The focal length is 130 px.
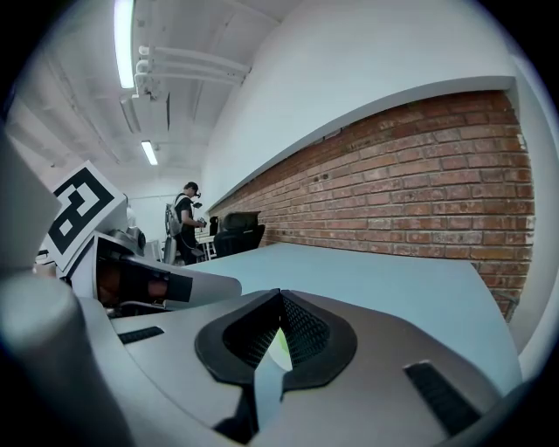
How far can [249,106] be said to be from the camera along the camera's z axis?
105.2 centimetres

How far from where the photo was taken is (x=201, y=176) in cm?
387.7

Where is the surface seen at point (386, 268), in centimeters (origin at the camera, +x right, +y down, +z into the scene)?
(38.6, 16.5, 39.4)

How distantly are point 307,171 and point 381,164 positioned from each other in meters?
0.45

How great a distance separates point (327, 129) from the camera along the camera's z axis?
57.0 cm

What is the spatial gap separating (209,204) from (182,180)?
69.13 inches

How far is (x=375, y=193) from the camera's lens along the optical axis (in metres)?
0.53

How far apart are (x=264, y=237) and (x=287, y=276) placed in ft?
2.95

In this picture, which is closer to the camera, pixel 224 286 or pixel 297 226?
pixel 224 286

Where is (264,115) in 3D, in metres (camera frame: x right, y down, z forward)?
(-0.137, -0.874, 0.886)

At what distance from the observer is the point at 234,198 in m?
1.95

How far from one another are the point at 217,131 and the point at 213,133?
453mm

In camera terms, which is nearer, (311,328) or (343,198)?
(311,328)

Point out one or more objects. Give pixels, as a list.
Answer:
- vegetable (278, 347)
- person (184, 222)

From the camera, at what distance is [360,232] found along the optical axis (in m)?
0.60

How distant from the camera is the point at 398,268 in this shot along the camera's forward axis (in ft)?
1.21

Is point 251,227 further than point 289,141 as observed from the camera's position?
Yes

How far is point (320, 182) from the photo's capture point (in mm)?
753
